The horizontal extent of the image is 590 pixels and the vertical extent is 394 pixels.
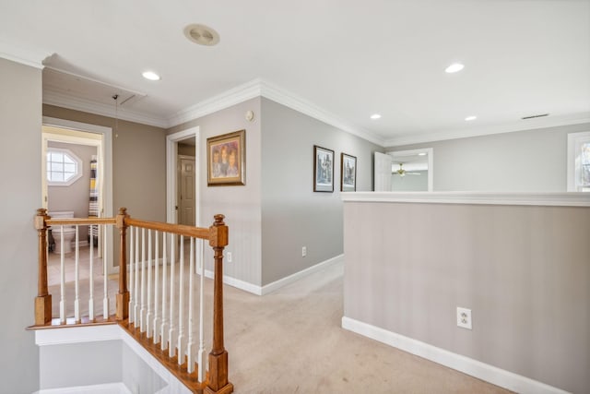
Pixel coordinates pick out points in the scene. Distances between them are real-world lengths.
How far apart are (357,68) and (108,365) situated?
3.67 metres

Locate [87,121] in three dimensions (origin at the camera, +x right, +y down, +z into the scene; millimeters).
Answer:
(-2787, -1013, 3330)

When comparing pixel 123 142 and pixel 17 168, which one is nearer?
pixel 17 168

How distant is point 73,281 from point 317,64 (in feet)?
13.0

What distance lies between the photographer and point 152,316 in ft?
6.84

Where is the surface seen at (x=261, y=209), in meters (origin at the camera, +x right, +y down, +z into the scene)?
(-0.38, 0.15, 2.84)

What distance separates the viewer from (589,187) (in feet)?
12.6

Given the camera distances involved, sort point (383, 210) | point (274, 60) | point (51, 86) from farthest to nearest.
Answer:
point (51, 86)
point (274, 60)
point (383, 210)

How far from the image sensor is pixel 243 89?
289cm

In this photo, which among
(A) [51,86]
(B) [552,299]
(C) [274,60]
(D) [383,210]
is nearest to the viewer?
(B) [552,299]

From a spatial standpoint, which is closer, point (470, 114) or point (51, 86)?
point (51, 86)

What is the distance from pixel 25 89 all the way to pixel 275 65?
2.19 meters

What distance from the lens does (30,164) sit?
2.18 meters

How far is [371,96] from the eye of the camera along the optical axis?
10.7ft

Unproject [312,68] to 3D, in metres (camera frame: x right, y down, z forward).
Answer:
(0.17, -1.29, 2.50)

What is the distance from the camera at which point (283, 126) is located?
122 inches

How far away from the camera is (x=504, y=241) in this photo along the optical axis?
149 cm

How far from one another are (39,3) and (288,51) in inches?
67.7

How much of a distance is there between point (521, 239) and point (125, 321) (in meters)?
3.03

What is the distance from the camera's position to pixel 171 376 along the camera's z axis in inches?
63.7

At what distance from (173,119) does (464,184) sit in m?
5.43

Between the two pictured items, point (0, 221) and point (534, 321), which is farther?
point (0, 221)

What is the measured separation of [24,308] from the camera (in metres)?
2.13
